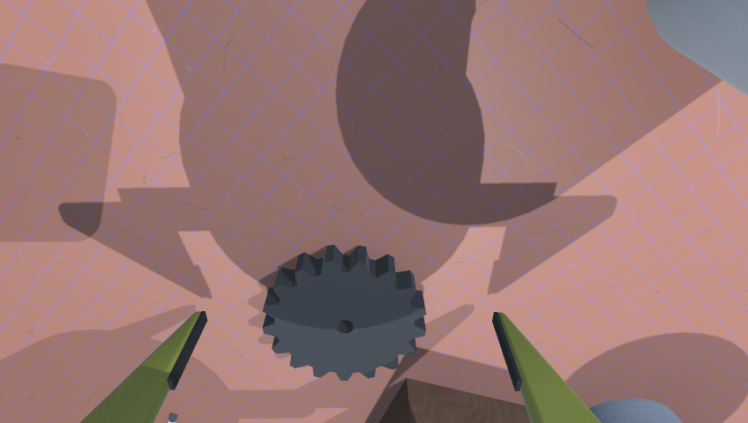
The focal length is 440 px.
<question>What lateral and vertical jog brings the TCP onto the line toward pixel (423, 9) (cm)? No need to be exact.</question>
<answer>About 2 cm to the right and 9 cm up.</answer>
<question>What planar move lines the claw up with pixel (289, 184), no forward motion (cm)? No need to be exact.</question>
<answer>Move the gripper 2 cm to the left and 4 cm up.</answer>
<question>Give the two-axis move, ignoring depth, that centers the gripper on pixel (98, 176). [cm] No need to be exact.</question>
<answer>7 cm to the left and 5 cm up, then it's aligned.</answer>
